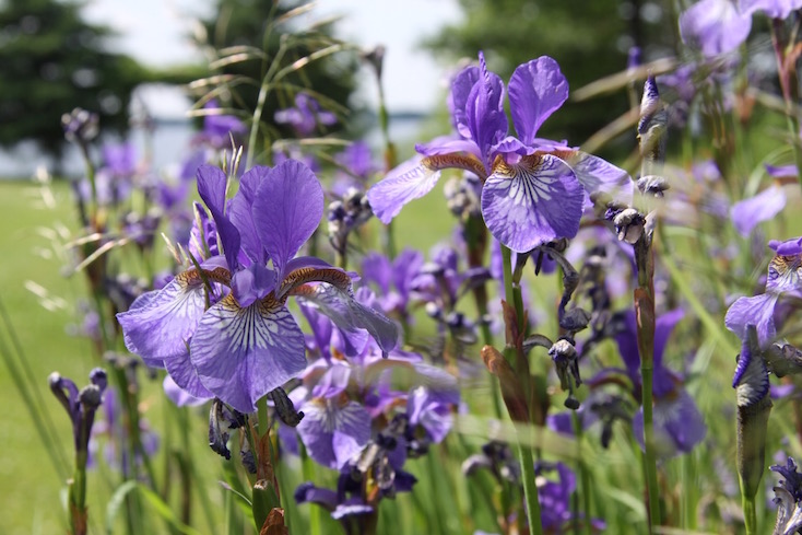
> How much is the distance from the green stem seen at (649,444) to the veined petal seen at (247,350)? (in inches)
4.7 in
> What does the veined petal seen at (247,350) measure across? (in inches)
1.1 in
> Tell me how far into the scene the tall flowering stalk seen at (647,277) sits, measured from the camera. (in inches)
14.0 in
